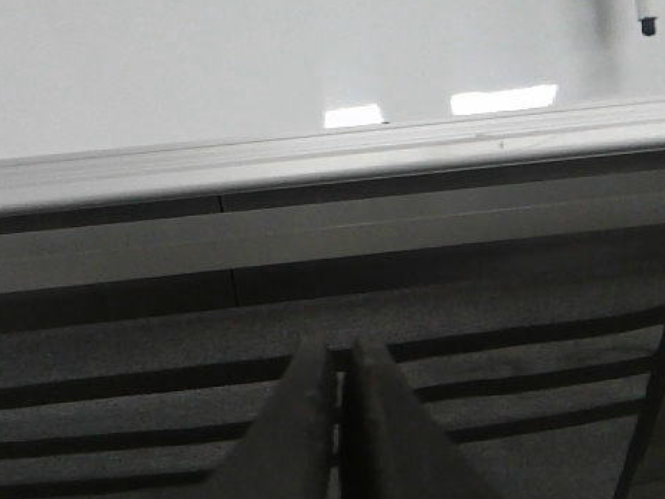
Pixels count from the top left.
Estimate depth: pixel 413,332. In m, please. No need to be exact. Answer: About 0.37 m.
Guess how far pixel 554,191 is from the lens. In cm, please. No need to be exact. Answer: About 30 cm.
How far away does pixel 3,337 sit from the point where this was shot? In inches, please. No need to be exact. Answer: About 14 in.
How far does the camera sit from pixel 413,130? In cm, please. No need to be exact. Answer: About 27 cm.
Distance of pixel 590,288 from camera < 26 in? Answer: Yes.
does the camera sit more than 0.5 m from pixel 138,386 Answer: No.
